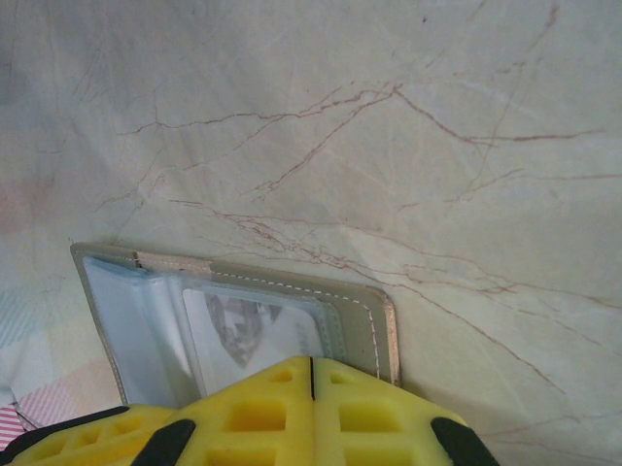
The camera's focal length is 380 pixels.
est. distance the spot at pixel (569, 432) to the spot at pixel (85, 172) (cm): 17.8
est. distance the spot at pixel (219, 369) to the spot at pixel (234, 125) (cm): 7.7
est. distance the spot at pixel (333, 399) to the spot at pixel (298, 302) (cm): 2.6
